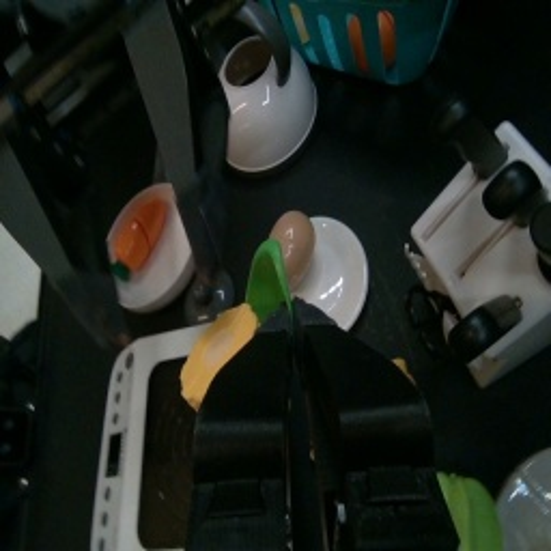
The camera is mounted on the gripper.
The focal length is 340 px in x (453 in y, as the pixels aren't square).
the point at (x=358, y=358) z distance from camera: 0.094 meters
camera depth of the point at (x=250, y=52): 0.376 meters
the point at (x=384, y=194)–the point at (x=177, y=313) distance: 0.230 meters
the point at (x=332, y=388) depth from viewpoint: 0.084 meters
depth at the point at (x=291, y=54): 0.339 meters
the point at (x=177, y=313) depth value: 0.354 meters
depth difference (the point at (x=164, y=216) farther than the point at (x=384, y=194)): 0.056 meters
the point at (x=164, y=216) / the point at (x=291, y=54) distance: 0.192 meters
